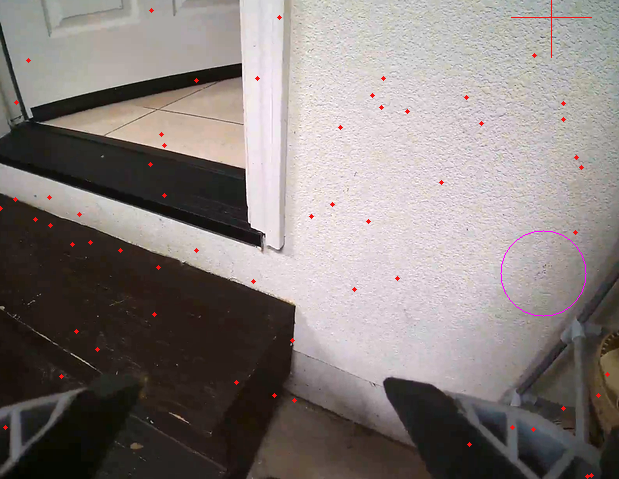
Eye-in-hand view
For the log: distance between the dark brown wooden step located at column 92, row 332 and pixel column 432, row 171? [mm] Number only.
574
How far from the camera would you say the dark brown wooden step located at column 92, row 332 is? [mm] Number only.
586
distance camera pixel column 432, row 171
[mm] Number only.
448
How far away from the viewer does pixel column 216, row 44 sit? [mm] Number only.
1167
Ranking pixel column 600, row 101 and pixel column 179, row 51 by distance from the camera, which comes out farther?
pixel column 179, row 51
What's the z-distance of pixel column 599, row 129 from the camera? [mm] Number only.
348
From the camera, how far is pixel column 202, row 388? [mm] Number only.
524
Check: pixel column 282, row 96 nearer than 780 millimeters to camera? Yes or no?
yes
